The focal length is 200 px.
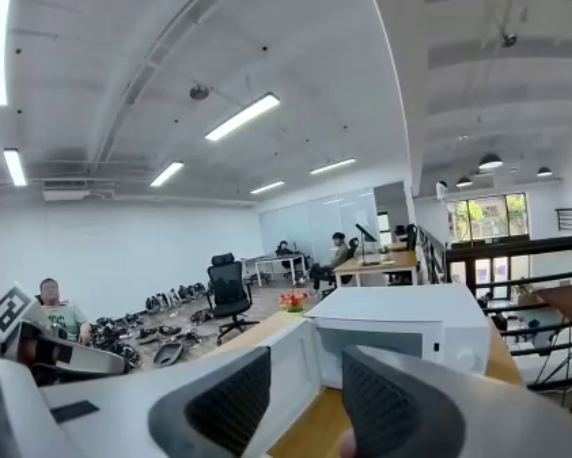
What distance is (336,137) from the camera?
4.486m

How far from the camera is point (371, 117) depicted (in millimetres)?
3679

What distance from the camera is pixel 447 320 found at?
12.58 inches

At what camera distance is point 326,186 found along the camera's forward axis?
5.660 meters

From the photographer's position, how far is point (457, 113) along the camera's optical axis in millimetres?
2980

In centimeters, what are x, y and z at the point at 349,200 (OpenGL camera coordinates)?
(170.1, 78.8, -534.4)

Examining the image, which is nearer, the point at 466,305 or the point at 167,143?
the point at 466,305

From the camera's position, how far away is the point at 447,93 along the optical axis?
256.9 centimetres

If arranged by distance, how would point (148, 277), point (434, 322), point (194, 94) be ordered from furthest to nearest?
point (148, 277), point (194, 94), point (434, 322)

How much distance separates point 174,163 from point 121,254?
98.01 inches

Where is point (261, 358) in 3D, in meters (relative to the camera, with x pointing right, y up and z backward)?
(-0.012, -0.058, -0.083)

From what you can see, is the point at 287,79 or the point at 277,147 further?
the point at 277,147

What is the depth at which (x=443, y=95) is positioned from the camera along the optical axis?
266.5 cm

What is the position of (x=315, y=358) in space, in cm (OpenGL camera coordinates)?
(7.8, -36.1, -50.4)

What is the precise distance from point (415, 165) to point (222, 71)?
317.8cm

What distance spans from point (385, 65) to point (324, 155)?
293.7cm

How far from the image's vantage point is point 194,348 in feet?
7.811

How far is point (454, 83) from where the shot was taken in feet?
7.638

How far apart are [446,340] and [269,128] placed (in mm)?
4290

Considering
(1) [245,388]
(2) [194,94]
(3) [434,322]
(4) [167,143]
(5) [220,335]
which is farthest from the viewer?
(4) [167,143]

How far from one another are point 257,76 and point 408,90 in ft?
7.340

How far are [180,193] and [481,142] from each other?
24.866ft

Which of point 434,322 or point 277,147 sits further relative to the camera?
point 277,147
